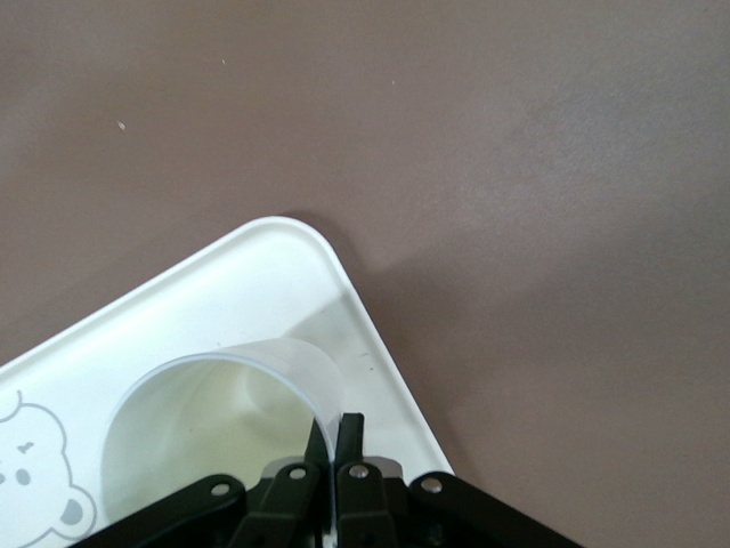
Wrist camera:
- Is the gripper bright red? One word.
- No
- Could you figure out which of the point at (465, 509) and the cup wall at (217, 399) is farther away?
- The cup wall at (217, 399).
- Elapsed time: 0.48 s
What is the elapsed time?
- The elapsed time is 0.48 s.
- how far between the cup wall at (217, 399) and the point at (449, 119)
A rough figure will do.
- About 17 centimetres.
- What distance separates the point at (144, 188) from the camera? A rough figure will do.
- About 23 centimetres.
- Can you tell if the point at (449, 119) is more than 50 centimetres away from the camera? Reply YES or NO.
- NO.
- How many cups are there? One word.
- One
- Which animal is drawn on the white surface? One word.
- Bear
